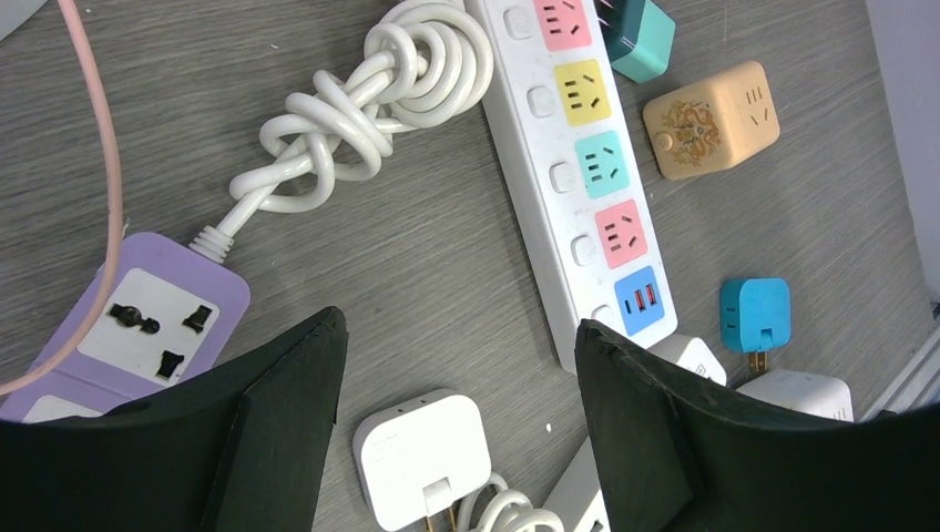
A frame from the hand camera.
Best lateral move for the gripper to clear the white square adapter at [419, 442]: right.
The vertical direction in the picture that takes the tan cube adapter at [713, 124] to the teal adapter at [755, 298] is down.
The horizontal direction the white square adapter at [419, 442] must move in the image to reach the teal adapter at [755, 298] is right.
